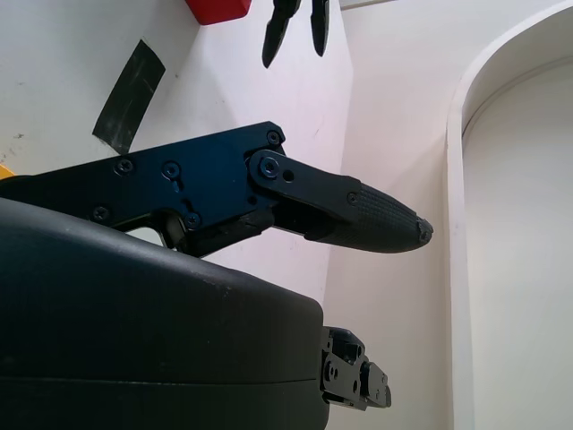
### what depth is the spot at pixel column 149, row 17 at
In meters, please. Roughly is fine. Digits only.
0.26

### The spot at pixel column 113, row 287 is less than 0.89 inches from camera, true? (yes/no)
No

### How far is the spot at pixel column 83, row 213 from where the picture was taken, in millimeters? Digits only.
73

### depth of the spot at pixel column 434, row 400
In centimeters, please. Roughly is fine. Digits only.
53

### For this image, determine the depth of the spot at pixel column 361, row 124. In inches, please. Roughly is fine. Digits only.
31

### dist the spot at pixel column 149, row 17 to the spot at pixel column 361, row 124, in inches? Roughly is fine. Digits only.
23

